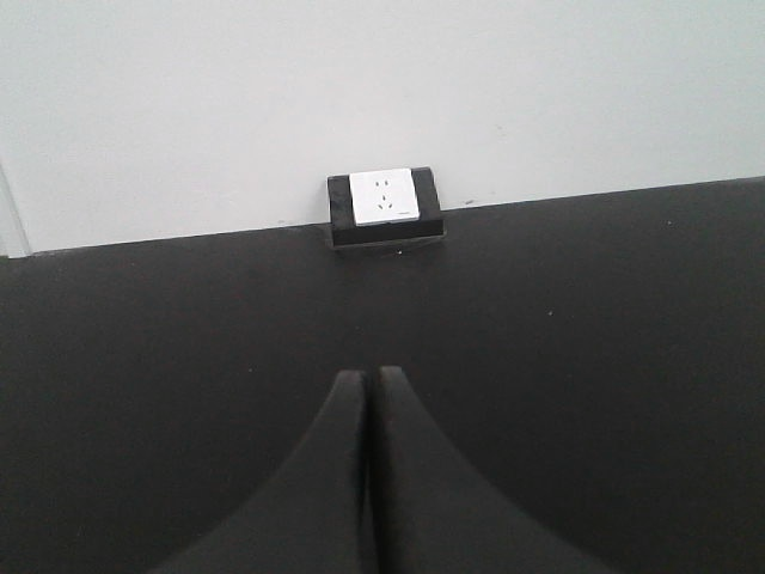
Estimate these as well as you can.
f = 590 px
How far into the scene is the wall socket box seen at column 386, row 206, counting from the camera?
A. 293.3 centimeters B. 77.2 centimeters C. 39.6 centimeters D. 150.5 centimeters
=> B. 77.2 centimeters
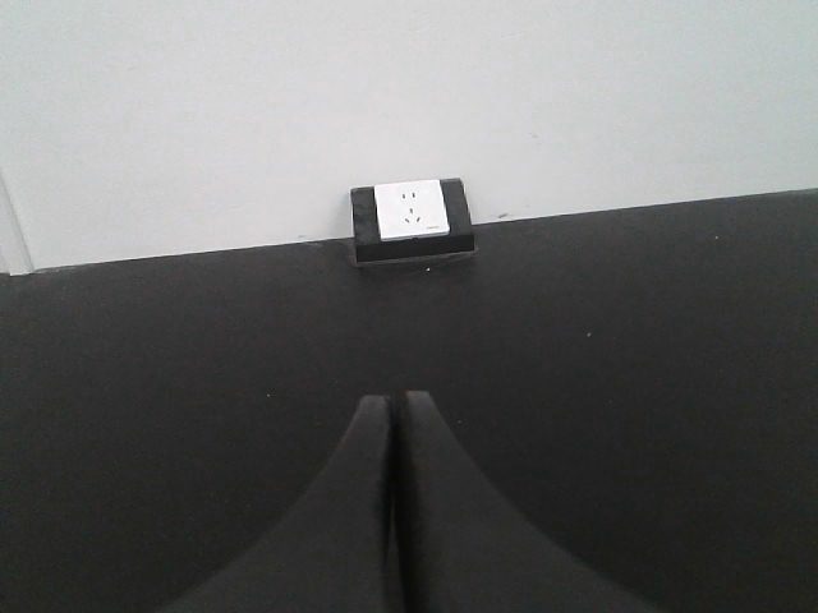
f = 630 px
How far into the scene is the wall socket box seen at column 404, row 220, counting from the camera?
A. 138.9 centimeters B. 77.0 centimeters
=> B. 77.0 centimeters
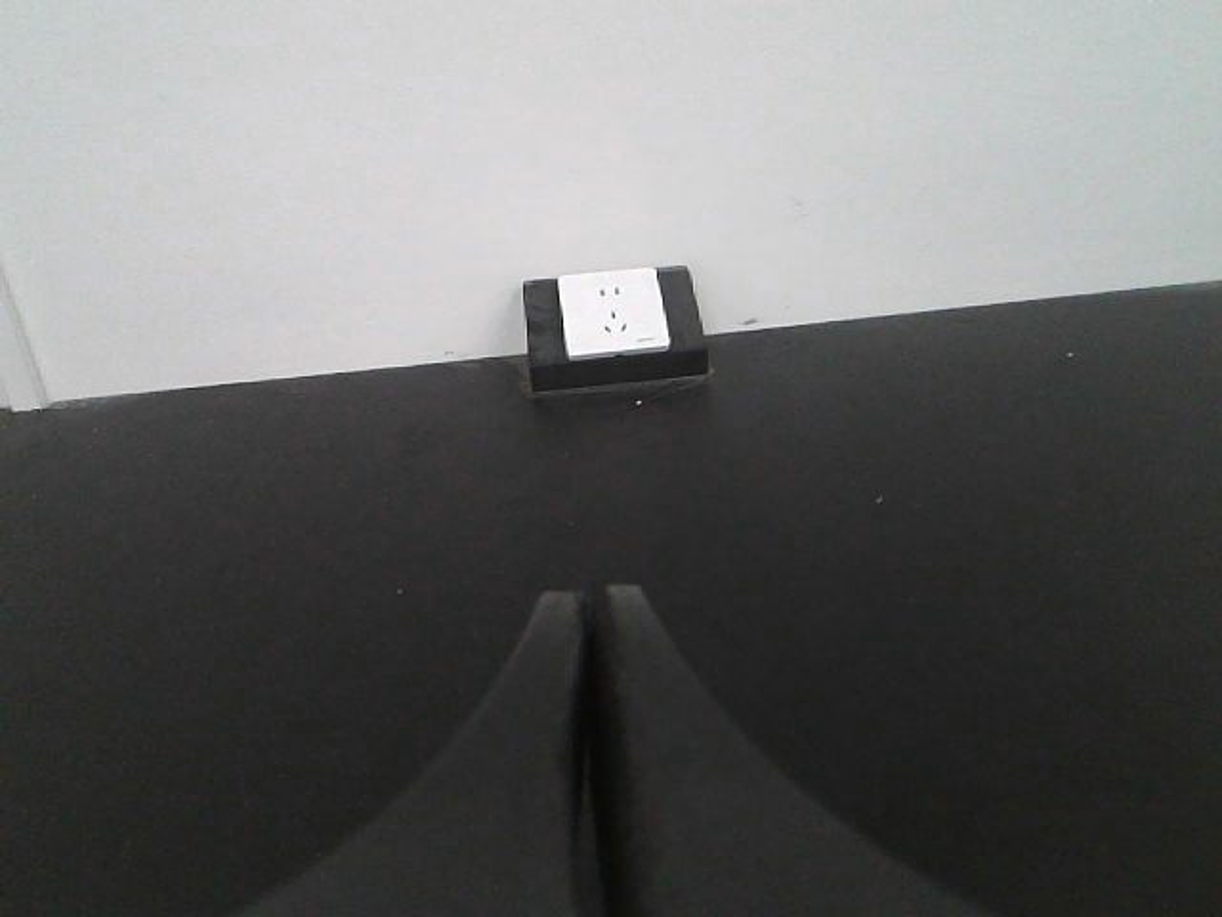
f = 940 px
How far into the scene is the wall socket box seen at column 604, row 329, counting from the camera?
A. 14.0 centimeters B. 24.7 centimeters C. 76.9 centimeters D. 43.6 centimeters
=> C. 76.9 centimeters
